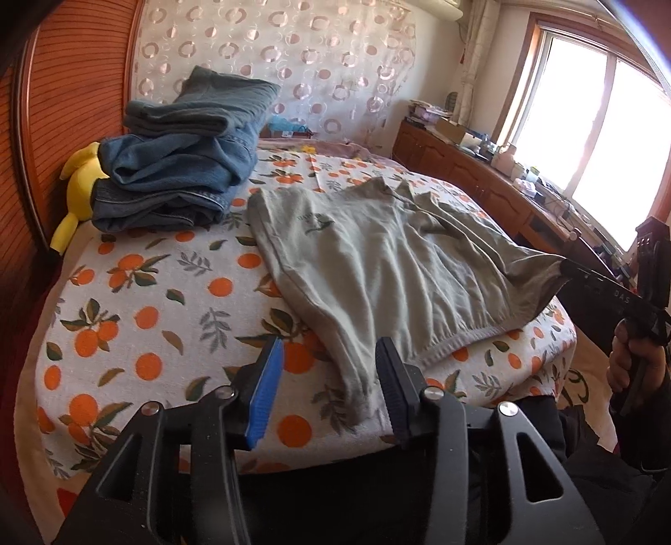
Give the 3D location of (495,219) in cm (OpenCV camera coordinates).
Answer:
(102.9, -39.0, 133.3)

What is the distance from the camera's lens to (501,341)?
0.228 m

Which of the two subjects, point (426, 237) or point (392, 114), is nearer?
point (426, 237)

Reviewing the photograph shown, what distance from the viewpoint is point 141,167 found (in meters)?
0.168

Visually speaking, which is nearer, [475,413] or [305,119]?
[475,413]

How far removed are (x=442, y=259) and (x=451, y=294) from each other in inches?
2.23

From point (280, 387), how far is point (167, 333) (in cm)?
9.0

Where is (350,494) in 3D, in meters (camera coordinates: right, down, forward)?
(0.014, 0.138, 0.126)

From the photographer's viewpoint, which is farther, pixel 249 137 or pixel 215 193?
pixel 249 137

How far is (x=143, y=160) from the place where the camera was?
0.165 meters

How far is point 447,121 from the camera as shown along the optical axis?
5.265 ft

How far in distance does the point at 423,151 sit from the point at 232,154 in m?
2.077

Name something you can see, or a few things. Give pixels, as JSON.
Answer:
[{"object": "yellow plush toy", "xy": [78, 189]}]

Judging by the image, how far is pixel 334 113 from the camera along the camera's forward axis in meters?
1.832

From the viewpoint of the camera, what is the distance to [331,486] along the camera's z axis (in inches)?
5.10

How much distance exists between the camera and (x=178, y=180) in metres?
0.186

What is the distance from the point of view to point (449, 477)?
0.042 m

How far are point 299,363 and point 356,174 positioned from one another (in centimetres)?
38.1
